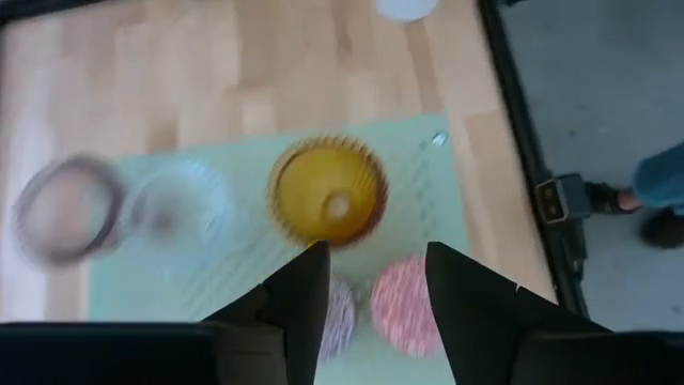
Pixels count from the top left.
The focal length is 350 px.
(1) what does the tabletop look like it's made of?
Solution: light-coloured wood
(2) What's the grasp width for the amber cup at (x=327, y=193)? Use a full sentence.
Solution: To fit around the amber cup at (x=327, y=193), the fingers should spread 68 millimeters.
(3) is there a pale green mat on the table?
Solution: yes, a pale green mat is lying on the table.
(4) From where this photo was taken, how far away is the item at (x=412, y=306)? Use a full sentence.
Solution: The item at (x=412, y=306) sits 223 millimeters from the camera.
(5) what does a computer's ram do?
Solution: it temporarily holds the data and programs the computer is using so they can be reached quickly.
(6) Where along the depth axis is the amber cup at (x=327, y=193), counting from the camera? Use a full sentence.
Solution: The amber cup at (x=327, y=193) has a depth from the camera of 195 millimeters.
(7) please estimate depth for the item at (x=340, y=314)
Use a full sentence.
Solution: The estimated depth of the item at (x=340, y=314) from the camera is 228 millimeters.
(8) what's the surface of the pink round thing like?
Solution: it has a ridged, mottled look in pink and whitish tones.
